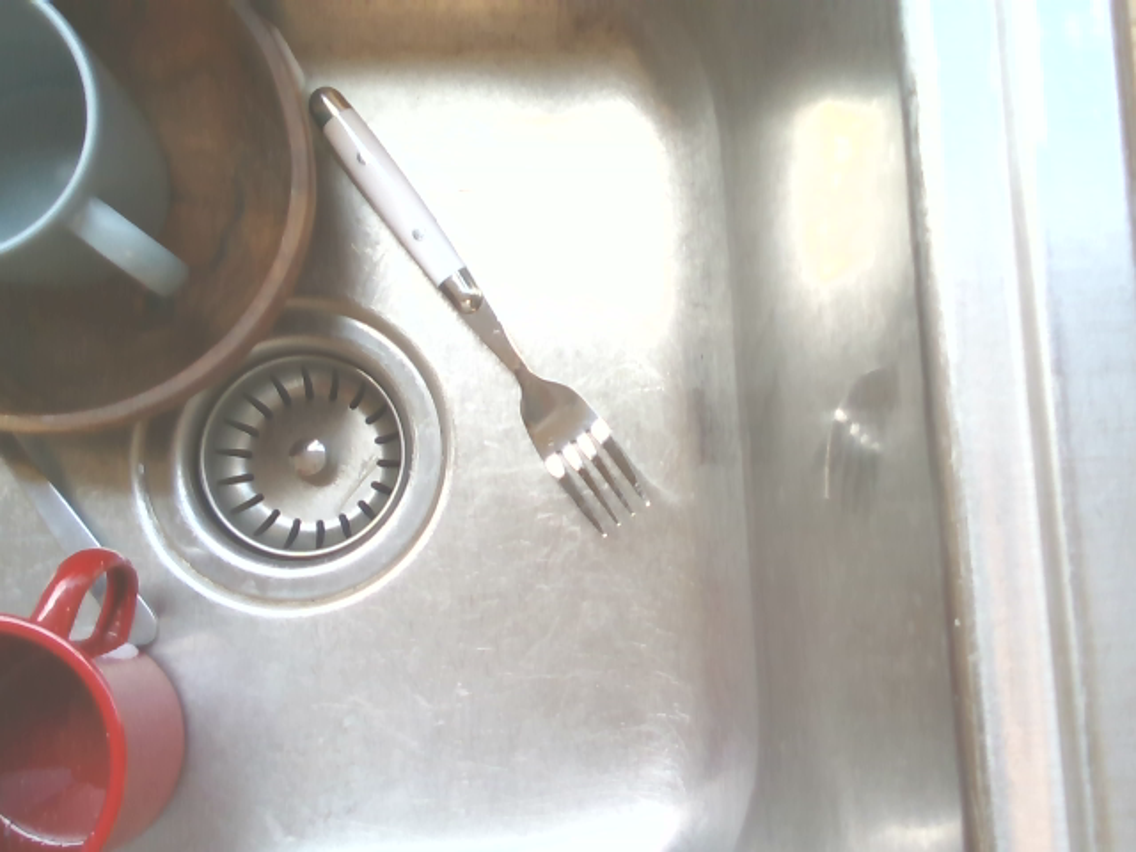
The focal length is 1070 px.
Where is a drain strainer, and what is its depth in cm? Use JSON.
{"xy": [302, 442], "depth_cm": 41.0}
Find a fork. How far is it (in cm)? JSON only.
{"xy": [574, 439], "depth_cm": 40.5}
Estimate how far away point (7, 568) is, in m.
0.40
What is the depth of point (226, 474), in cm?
40.9
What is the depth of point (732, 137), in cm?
37.8
